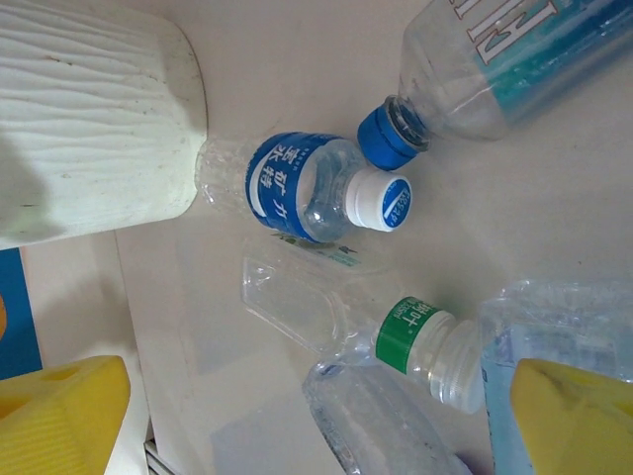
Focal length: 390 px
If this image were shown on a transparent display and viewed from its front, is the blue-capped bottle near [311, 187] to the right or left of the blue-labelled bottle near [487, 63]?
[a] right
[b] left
b

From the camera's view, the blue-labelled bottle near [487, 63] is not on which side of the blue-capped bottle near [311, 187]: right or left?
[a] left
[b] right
a

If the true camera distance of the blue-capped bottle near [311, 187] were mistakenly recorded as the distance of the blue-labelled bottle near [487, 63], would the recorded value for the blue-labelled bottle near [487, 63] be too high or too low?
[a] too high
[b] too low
a

